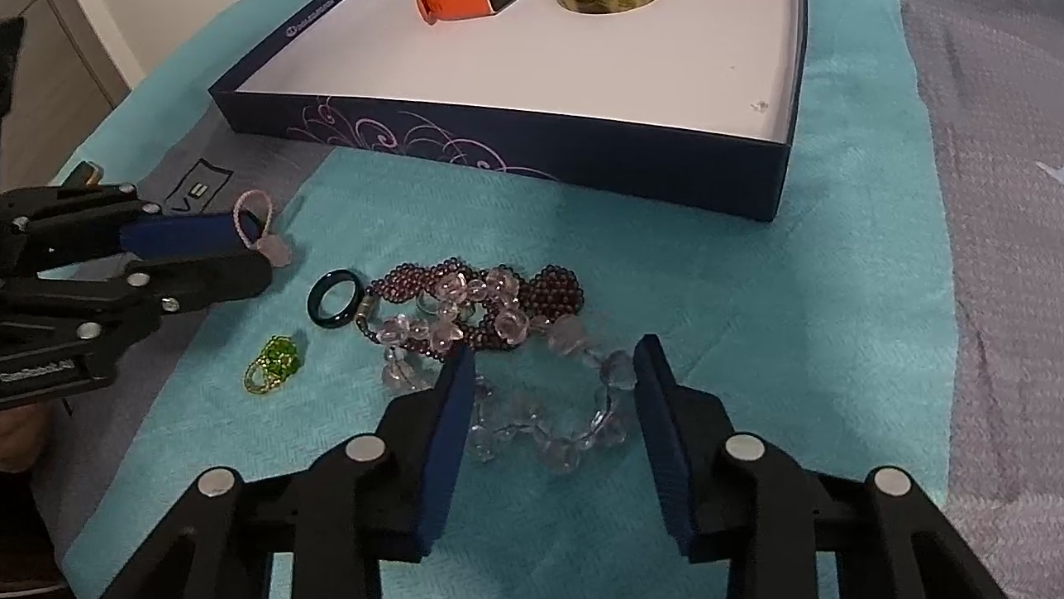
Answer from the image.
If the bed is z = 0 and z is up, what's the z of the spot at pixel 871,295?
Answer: 0.0 centimeters.
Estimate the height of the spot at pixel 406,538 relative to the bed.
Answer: 5.2 centimeters.
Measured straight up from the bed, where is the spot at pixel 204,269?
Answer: 3.3 centimeters.
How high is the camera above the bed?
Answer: 12.3 centimeters.
